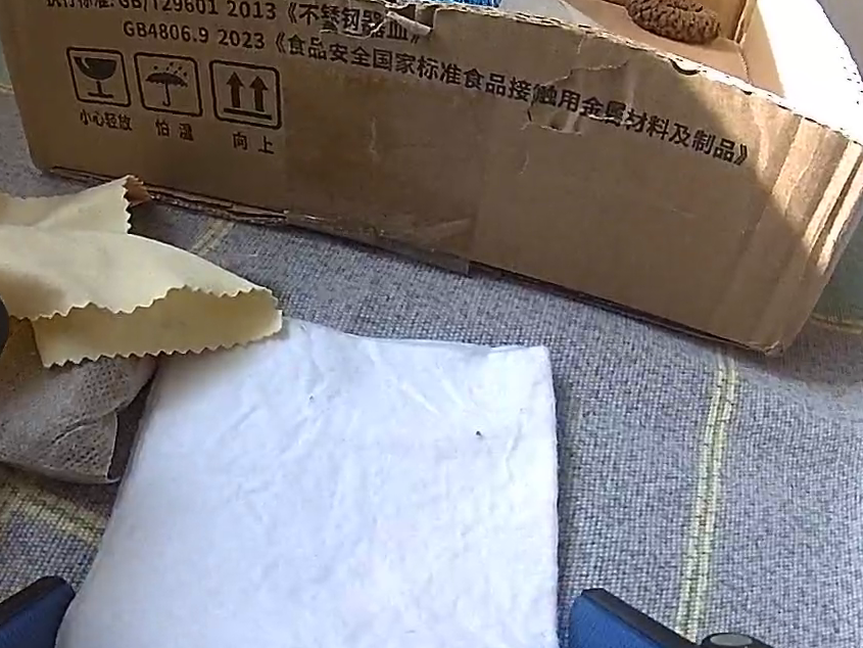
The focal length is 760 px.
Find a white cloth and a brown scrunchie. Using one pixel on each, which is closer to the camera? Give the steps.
White cloth: pixel (327, 563), depth ≈ 15.3 cm
Brown scrunchie: pixel (684, 19), depth ≈ 29.8 cm
Comparison: 15.3 < 29.8
Answer: white cloth
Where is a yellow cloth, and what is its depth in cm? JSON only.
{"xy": [99, 291], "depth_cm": 16.3}
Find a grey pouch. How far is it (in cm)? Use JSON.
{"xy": [65, 420], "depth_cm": 15.8}
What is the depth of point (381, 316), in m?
0.202
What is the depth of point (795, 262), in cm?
16.4
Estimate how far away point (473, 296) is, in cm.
20.6
